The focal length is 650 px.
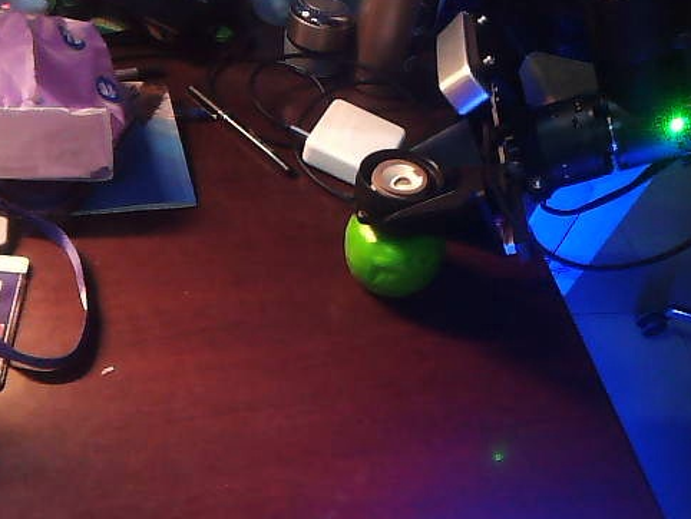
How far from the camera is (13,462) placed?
15.95 inches

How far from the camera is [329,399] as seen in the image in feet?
1.539

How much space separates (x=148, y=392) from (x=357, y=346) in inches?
6.06

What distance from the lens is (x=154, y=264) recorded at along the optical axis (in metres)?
0.518

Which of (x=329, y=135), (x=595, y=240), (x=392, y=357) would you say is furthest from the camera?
(x=595, y=240)

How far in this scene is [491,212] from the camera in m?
0.414

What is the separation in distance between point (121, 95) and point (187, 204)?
0.350 feet

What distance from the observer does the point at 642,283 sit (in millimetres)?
1756

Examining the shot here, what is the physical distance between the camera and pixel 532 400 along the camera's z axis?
49.9 cm

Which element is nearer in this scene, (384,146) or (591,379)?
(591,379)

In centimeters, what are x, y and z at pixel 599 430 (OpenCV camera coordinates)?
(19.8, 13.4, 49.3)

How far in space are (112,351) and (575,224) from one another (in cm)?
54.6

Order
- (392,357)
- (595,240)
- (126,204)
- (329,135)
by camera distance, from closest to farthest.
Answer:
(392,357), (126,204), (329,135), (595,240)

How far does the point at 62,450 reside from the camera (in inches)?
16.32

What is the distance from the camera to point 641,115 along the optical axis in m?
0.396

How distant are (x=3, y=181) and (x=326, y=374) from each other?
0.929 feet

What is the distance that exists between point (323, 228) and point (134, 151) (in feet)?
0.568

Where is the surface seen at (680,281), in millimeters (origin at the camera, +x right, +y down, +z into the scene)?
(945, 62, 1785)

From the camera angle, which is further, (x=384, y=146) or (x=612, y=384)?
(x=612, y=384)

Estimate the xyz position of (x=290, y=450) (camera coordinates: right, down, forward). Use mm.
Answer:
(-37, 129, 439)

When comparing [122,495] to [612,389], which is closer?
[122,495]

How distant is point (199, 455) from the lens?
42.7cm

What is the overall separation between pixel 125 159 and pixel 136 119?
0.049m
